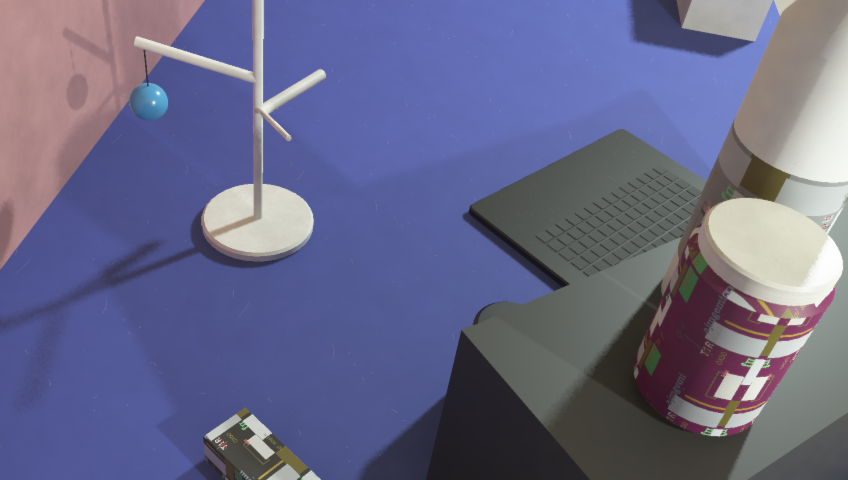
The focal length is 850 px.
[request] how much further is the laptop at (593,207) than the ball at (148,101) from the cam
(in centimetres) Tell me briefly.
[reply] That's about 21.2 centimeters.
[request] how much further is the surface at (295,243) than the jar at (736,314) from the cam
(in centimetres) Tell me briefly.
[reply] That's about 48.6 centimeters.
[request] how much further is the surface at (635,251) than the surface at (213,465) from the cam
(in centimetres) Tell me briefly.
[reply] That's about 28.6 centimeters.
[request] how much further is the surface at (56,88) than the surface at (831,461) from the cam
(in centimetres) Tell me briefly.
[reply] That's about 25.6 centimeters.
[request] How far off is the surface at (545,205) from whoever took this picture in centimetres? Tell me briefly.
[reply] Somewhere near 109.4 centimeters.
[request] How far away does the surface at (576,252) sit from the point where this was shot in centimetres? Tell me briefly.
[reply] The camera is 103.2 centimeters from the surface at (576,252).
[request] Find the distance between the surface at (576,252) and the ball at (148,101). (in centimetres) Tell me briefly.
[reply] Somewhere around 51.8 centimeters.
[request] Between the laptop at (593,207) and the surface at (635,251), how far is it in centimetres? Tell me briefly.
[reply] Best guess: 8.8 centimeters.
